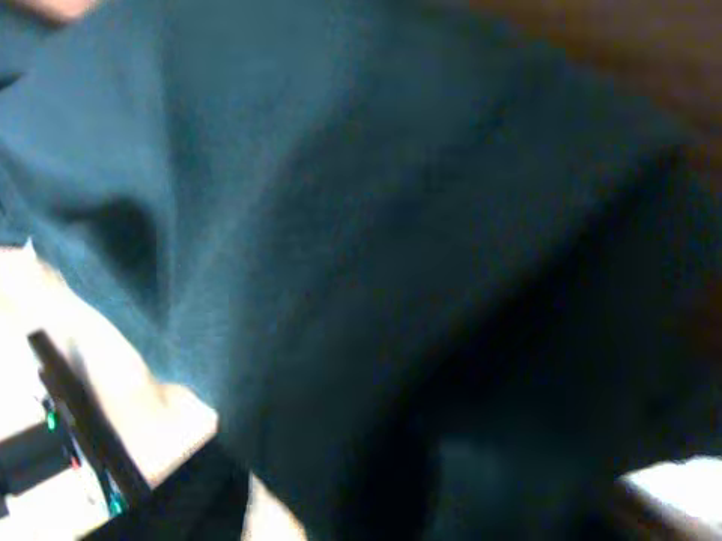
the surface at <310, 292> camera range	77 millimetres
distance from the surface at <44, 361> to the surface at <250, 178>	608 millimetres
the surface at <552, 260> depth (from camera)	63 millimetres
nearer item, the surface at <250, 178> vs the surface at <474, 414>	the surface at <474, 414>
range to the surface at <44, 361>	574 millimetres
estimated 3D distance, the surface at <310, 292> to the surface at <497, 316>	29 millimetres
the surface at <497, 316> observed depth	65 millimetres
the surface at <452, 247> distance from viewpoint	68 millimetres
